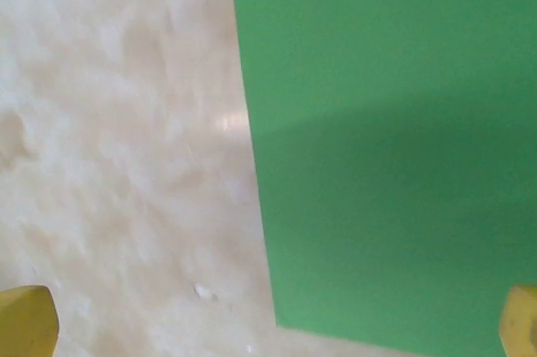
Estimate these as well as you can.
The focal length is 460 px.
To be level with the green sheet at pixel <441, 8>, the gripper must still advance 2.1 inches.
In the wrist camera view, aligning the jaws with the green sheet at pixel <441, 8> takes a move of 1.7 inches right and 2.0 inches up.
